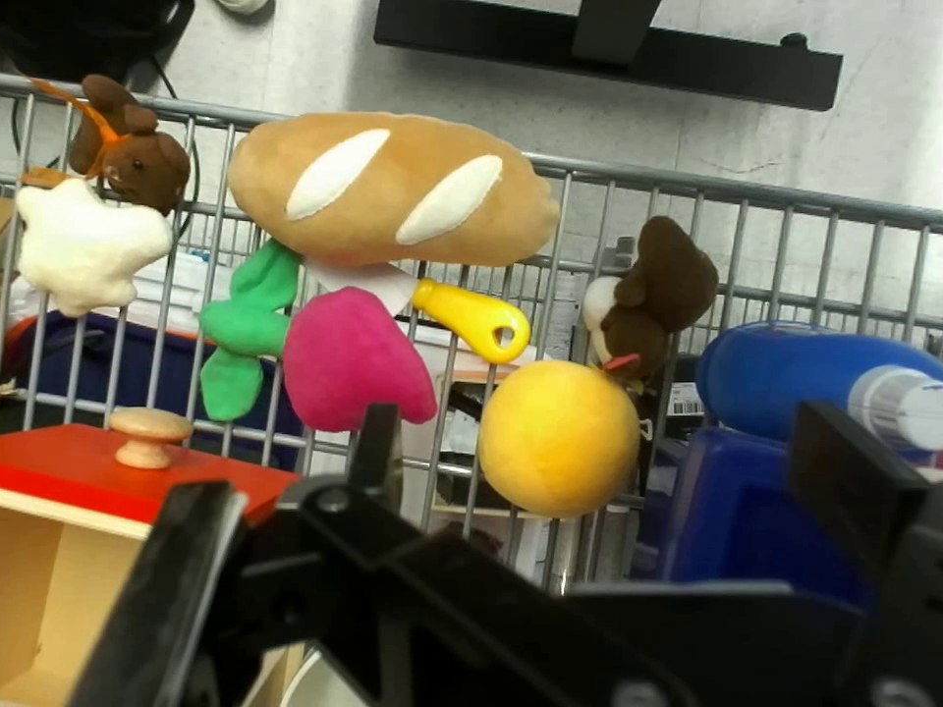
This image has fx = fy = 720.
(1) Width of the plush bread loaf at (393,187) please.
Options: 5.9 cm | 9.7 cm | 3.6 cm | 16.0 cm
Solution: 5.9 cm
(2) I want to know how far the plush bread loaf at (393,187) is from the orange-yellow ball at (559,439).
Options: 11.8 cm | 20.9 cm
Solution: 11.8 cm
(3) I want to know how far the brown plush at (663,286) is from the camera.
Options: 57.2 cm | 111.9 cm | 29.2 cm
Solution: 29.2 cm
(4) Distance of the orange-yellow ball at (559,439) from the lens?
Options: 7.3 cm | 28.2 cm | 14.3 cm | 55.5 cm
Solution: 28.2 cm
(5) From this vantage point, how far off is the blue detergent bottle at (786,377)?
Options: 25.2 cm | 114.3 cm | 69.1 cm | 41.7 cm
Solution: 25.2 cm
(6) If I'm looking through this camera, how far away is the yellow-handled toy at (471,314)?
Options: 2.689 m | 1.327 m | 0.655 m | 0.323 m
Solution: 0.323 m
